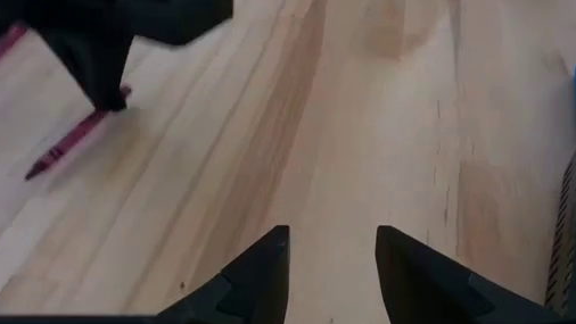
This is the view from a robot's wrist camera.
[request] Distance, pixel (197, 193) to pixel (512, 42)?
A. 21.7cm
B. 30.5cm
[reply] B
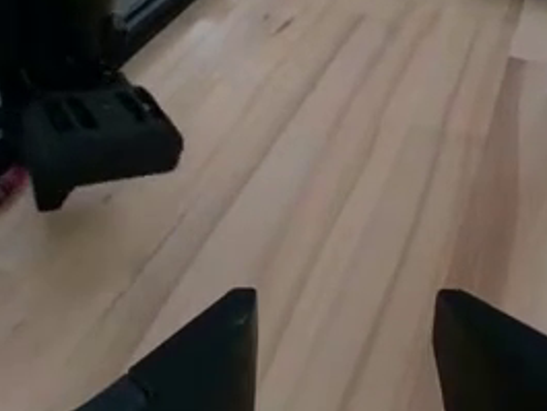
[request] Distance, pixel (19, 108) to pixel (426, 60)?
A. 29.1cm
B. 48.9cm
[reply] A
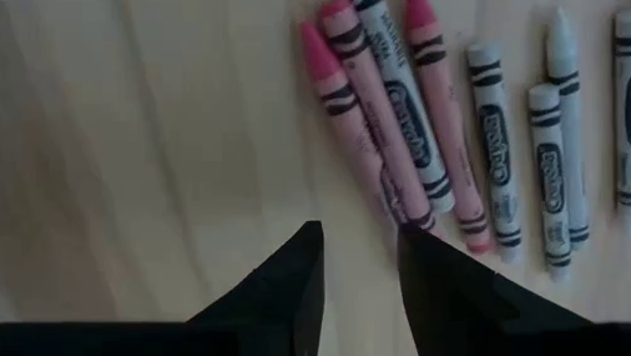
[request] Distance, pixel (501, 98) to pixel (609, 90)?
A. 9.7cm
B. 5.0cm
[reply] B
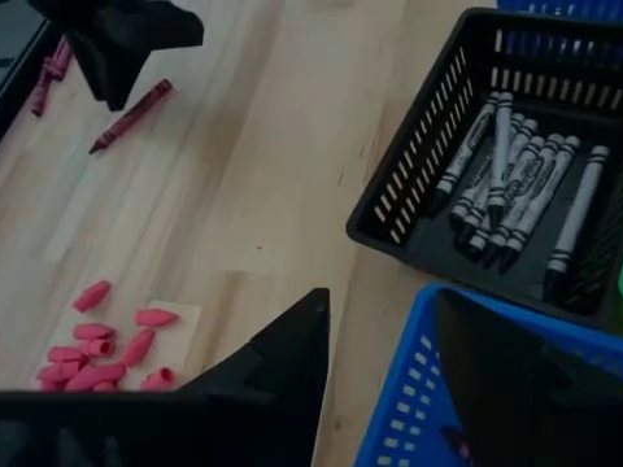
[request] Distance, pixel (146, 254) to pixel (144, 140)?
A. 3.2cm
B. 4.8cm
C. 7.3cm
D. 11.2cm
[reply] D
